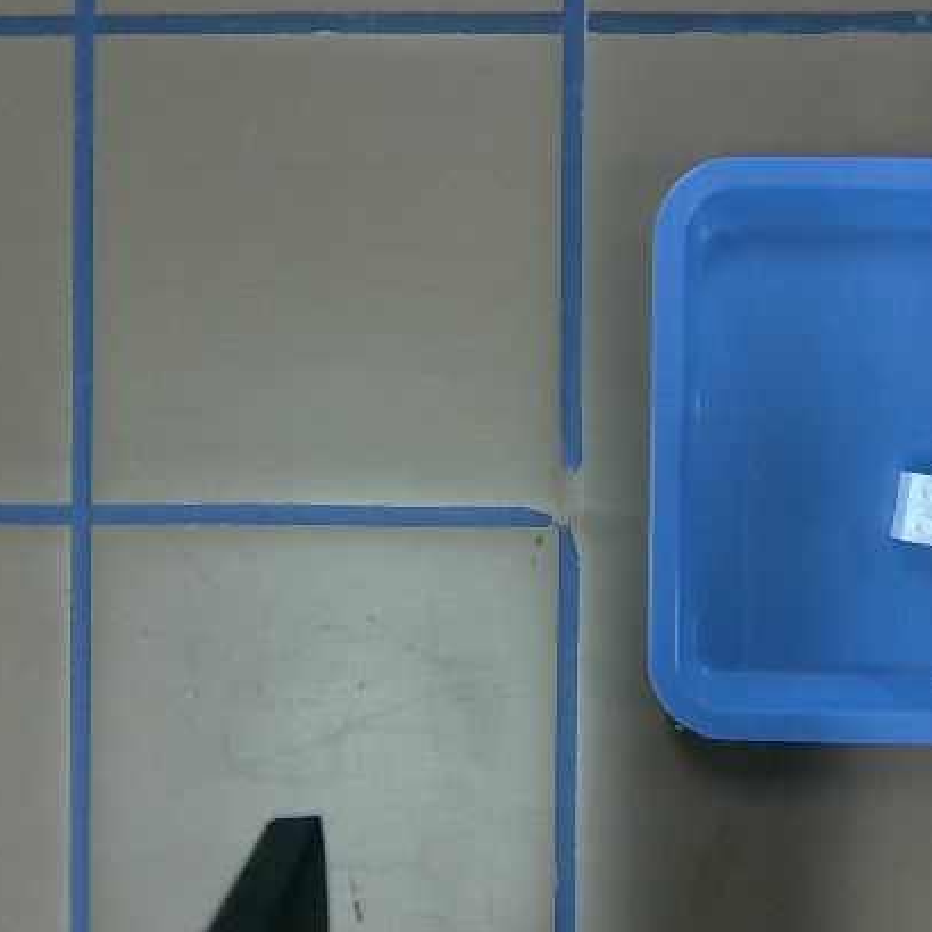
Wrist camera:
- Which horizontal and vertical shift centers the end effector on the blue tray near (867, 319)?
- right by 127 mm, up by 79 mm
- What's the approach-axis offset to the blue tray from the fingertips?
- 359 mm
